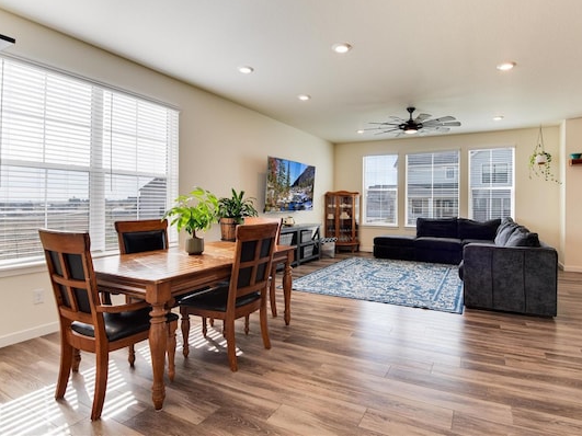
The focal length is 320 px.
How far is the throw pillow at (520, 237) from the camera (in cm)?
352.1
